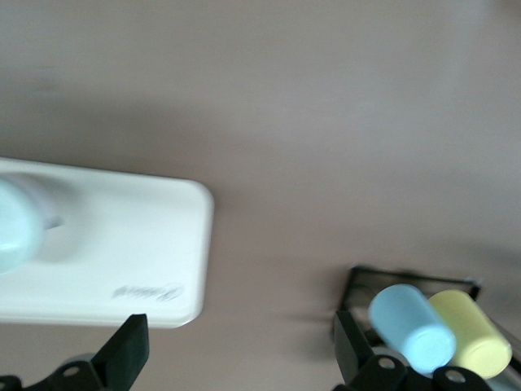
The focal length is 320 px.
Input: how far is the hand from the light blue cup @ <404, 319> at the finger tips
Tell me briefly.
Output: approx 26.6 centimetres
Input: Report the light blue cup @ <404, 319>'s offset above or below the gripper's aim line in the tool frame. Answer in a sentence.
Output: For the arm to point straight at the light blue cup @ <404, 319>, its up/down shift in the tool frame is 9.1 centimetres down.
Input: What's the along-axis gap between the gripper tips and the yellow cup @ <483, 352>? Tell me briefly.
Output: 18.0 centimetres.
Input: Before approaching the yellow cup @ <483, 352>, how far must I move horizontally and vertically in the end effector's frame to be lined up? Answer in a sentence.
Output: Aligning the claw with the yellow cup @ <483, 352> in the gripper's own frame takes 26.0 centimetres right and 12.8 centimetres down.
